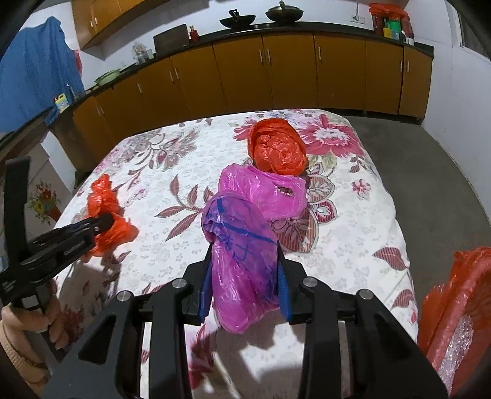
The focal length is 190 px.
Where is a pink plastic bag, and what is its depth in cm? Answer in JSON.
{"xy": [280, 197], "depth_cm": 13.1}
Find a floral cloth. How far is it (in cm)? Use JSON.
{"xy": [346, 238], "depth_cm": 13.9}
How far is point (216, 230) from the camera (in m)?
0.099
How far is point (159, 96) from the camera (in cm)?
142.3
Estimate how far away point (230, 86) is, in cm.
132.2
